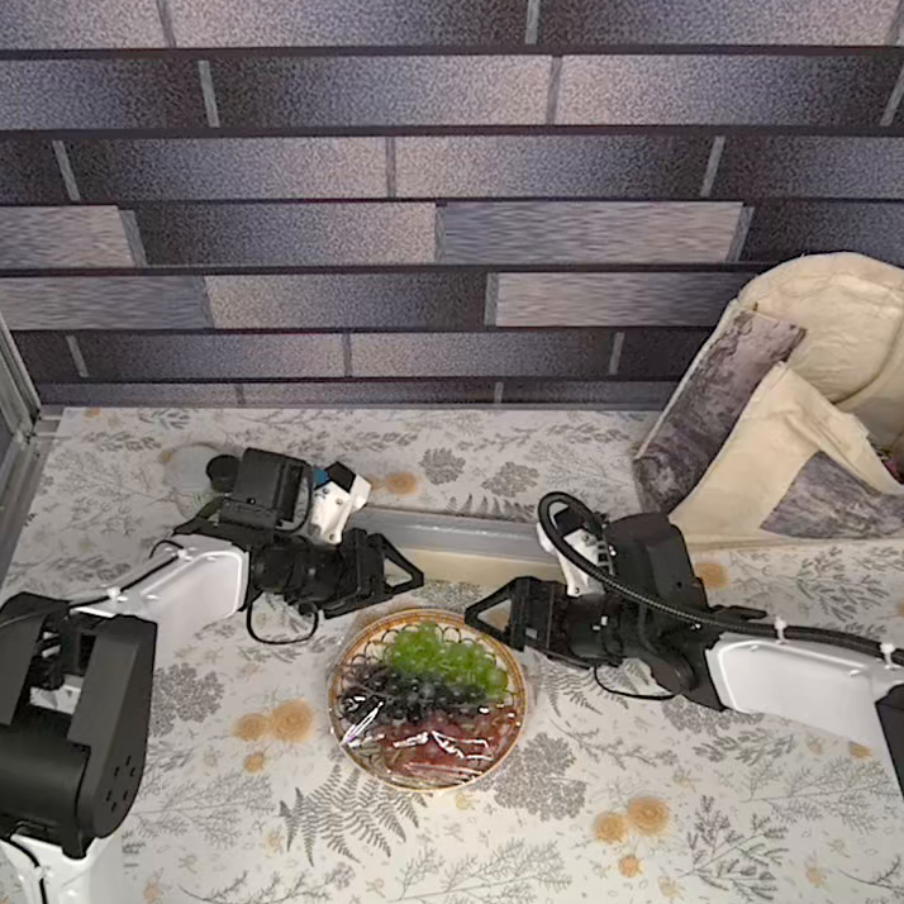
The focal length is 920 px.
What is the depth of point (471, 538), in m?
1.025
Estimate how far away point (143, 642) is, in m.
0.533
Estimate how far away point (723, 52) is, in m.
0.924
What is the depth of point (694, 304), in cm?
115.2
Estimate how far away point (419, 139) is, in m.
0.992
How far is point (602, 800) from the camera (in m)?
0.900
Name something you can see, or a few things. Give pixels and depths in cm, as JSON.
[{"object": "beige canvas tote bag", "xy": [838, 399], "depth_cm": 109.1}]
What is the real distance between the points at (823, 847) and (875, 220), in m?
0.697
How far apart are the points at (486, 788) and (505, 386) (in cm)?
55.9
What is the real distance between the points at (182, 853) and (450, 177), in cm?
75.3
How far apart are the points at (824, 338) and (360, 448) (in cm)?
57.2
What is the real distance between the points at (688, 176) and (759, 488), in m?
0.357
